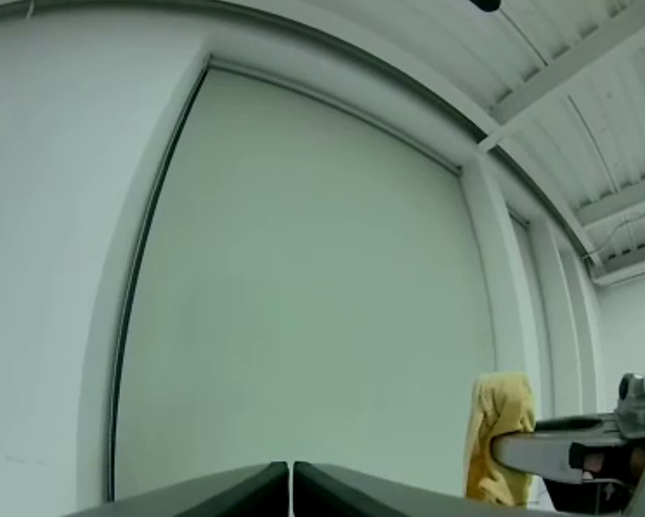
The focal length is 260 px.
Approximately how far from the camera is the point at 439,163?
1.664m

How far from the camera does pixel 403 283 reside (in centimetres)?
102.7

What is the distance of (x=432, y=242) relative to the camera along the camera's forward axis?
1.251 m

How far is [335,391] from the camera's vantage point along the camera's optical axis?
0.700 meters

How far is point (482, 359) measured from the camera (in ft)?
3.668

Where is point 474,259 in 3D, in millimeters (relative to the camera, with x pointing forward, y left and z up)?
(1406, -838, 27)

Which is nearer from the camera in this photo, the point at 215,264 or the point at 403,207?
the point at 215,264

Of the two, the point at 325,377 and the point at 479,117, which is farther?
the point at 479,117

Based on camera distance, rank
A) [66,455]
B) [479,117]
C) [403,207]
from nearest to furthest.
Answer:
[66,455]
[403,207]
[479,117]

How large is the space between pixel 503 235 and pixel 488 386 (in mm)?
1531

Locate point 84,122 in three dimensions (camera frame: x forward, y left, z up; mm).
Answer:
(546, 616, 421)

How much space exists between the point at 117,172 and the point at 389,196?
3.408 feet

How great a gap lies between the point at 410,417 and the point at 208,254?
850mm

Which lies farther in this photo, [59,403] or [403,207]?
[403,207]

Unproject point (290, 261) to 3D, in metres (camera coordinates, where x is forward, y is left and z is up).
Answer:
(0.822, 0.099, -0.006)

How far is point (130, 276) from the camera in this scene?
0.577 metres

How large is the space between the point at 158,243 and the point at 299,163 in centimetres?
61.1

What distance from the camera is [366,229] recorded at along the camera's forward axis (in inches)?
41.43

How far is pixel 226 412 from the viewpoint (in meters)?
0.538

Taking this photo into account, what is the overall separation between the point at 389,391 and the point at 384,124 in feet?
4.491

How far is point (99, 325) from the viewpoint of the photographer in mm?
409

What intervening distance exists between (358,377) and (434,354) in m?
0.393

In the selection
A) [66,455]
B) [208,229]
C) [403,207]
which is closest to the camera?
[66,455]
